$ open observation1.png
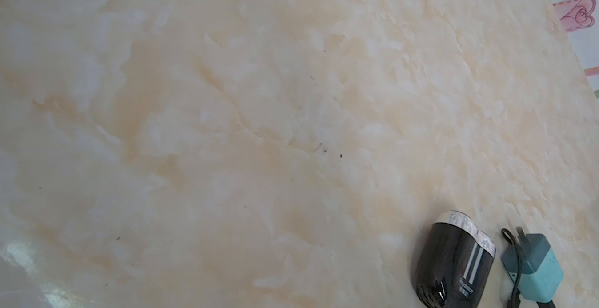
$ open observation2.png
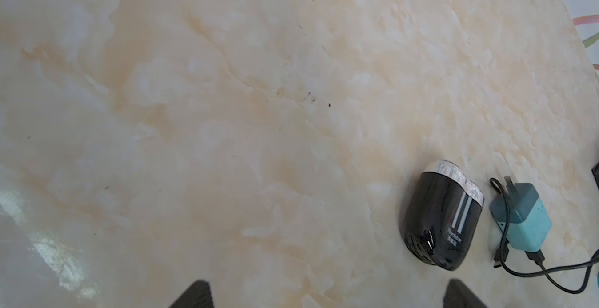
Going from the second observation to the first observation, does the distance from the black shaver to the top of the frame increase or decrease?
increase
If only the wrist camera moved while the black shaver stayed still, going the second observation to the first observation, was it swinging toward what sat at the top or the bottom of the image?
the top
